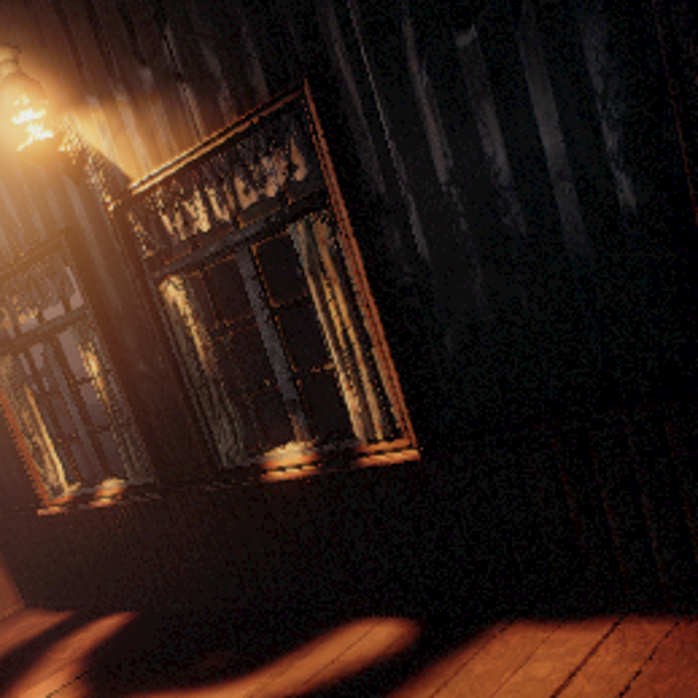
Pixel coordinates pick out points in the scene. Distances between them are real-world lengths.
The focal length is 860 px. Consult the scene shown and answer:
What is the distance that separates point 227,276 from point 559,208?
12.9m

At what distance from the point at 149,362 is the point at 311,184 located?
1265 cm

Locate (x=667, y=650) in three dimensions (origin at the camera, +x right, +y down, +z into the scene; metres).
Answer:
(1.18, 1.13, 3.14)

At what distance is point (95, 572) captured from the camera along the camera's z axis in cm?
612

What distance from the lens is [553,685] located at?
123 inches

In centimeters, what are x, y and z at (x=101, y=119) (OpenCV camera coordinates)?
(-131, -114, 482)

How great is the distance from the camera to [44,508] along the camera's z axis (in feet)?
20.4

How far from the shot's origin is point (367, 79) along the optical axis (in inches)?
149

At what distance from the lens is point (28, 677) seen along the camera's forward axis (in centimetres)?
508

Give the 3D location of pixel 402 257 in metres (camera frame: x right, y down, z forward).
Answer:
(0.21, -0.35, 3.88)

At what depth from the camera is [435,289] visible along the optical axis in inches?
150

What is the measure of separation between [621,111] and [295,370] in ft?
6.36

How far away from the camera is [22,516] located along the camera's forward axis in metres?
6.56

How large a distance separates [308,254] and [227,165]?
58 centimetres

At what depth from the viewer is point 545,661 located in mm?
3321

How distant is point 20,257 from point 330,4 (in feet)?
8.79

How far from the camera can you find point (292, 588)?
481cm
